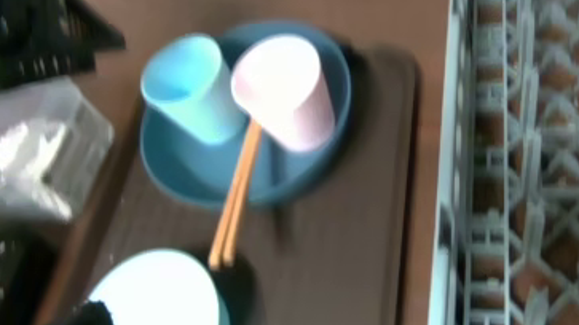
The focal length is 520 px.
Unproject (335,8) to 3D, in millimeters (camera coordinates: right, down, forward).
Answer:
(53, -172, 573)

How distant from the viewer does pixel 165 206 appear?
1.674 ft

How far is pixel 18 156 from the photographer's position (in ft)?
1.711

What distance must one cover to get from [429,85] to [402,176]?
0.101 meters

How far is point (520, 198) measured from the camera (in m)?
0.377

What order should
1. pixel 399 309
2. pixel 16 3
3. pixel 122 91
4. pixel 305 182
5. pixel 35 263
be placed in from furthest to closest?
pixel 122 91
pixel 35 263
pixel 305 182
pixel 399 309
pixel 16 3

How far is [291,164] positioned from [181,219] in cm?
11.4

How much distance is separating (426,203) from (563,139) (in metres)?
0.121

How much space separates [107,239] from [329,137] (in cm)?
23.2

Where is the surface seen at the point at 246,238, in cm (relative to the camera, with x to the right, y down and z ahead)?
(-3.6, 6.6, 46.1)

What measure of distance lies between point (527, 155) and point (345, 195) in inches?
6.07

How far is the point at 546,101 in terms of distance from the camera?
409 mm

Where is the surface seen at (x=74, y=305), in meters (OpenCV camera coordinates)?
(-0.188, 0.127, 0.489)

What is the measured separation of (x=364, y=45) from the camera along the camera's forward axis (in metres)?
0.531

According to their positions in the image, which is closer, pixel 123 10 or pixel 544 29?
pixel 544 29

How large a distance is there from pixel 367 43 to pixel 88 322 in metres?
0.477

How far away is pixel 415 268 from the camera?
39.3cm

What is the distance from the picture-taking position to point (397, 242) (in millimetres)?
404

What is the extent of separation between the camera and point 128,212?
52.1 cm

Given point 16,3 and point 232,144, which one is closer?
point 16,3

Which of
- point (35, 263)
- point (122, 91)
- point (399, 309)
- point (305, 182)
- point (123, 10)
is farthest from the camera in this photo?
point (123, 10)

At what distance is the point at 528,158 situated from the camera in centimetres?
38.0

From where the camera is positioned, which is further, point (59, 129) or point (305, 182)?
point (59, 129)
